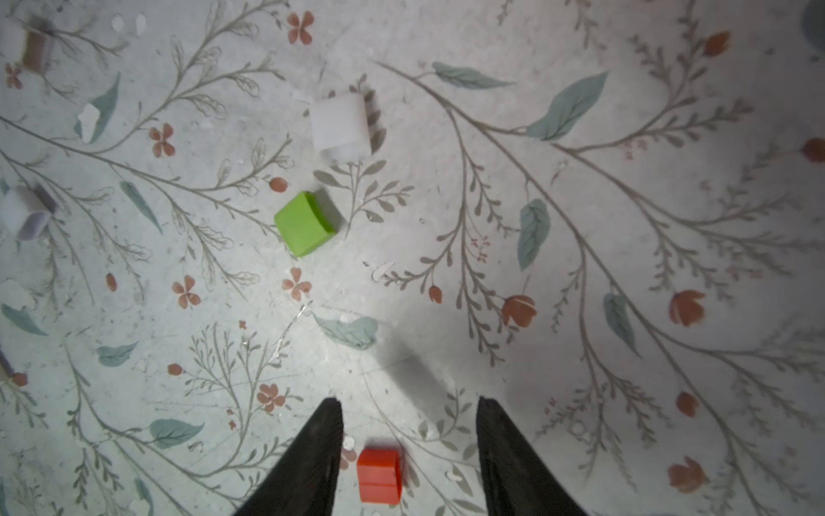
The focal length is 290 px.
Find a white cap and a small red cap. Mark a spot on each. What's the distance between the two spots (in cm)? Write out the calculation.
White cap: pixel (342, 127), depth ≈ 10.5 cm
Small red cap: pixel (379, 475), depth ≈ 11.5 cm
Difference across the image ≈ 12.7 cm
Depth difference = 11.5 - 10.5 = 1.0 cm
Total distance = √(difference across the image² + depth difference²) = √(12.7² + 1.0²) = 12.7 cm
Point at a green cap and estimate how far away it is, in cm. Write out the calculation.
Position in the image: (305, 224)
Edges: (289, 202), (316, 248)
Span in pixels = √((316 - 289)² + (248 - 202)²) = 53 px
Real span ≈ 1.9 cm
Depth = focal length · real span / span in pixels = 290 · 1.9 / 53 = 10.4 cm
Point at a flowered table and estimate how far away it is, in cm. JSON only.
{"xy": [580, 201], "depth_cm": 9.9}
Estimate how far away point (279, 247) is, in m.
0.121
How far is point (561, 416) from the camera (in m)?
0.106
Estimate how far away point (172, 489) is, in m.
0.143
